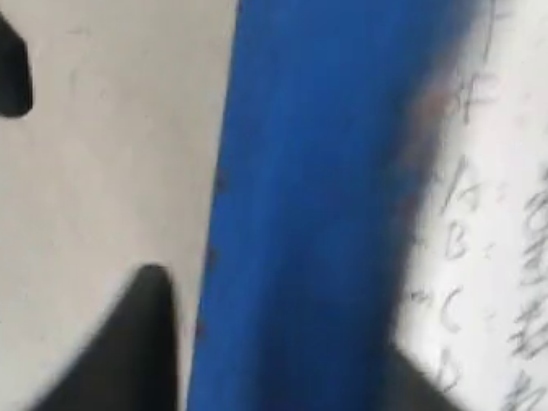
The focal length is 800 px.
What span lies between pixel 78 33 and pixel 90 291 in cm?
9.7

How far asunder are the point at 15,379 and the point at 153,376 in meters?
0.26

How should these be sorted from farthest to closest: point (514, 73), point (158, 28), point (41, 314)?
point (41, 314), point (158, 28), point (514, 73)

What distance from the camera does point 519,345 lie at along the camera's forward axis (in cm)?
16.5

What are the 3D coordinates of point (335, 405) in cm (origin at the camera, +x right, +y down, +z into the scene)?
(0.6, 1.9, 8.3)

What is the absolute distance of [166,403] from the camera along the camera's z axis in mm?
82

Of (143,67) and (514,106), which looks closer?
(514,106)

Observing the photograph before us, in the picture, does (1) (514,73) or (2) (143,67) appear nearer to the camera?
(1) (514,73)

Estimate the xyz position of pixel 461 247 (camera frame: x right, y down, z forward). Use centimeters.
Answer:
(3.9, 0.8, 17.2)

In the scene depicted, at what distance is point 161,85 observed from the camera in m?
0.26

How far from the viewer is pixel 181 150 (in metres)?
0.25

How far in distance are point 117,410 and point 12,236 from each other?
0.27 metres

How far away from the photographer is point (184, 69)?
0.815 ft

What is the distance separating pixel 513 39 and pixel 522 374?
0.07m

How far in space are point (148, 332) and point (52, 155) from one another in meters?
0.23

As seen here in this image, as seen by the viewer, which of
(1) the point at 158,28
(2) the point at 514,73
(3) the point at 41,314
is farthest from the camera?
(3) the point at 41,314

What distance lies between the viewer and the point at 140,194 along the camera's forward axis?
0.27 metres

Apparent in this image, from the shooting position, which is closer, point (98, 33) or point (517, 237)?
point (517, 237)

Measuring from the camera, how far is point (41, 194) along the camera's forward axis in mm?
317

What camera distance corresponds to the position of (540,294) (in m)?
0.16

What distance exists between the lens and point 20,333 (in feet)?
1.07

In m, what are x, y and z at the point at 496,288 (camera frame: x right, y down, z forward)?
(0.045, 0.016, 0.168)

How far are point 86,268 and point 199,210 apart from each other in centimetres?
6.7
